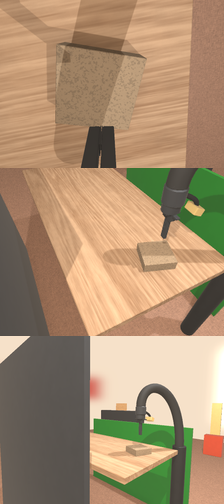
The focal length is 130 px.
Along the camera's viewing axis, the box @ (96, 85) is 17.2 centimeters out.
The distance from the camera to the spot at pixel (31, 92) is 21.1 centimeters.
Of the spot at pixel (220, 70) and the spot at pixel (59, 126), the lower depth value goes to the spot at pixel (59, 126).
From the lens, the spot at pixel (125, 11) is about 17.3 centimeters away.
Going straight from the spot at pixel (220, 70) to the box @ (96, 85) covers 115.7 centimeters.
